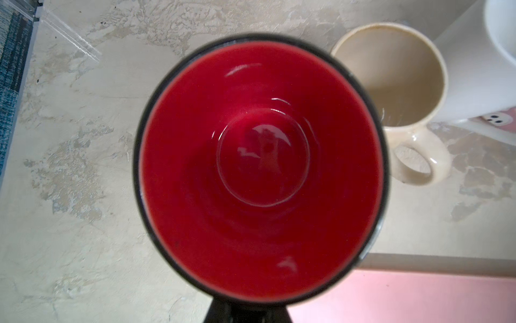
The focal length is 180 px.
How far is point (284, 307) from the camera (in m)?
0.067
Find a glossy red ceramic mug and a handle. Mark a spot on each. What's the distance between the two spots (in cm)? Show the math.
Glossy red ceramic mug: pixel (219, 139), depth ~ 12.7 cm
Handle: pixel (425, 143), depth ~ 13.3 cm
Offset in the image plane ~ 15.2 cm
Depth offset = 13.3 - 12.7 = 0.6 cm
Straight-line distance = sqrt(offset in the image plane**2 + depth offset**2) = sqrt(15.2**2 + 0.6**2) = 15.2 cm
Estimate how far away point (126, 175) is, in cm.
23.5
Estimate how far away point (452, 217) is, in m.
0.191
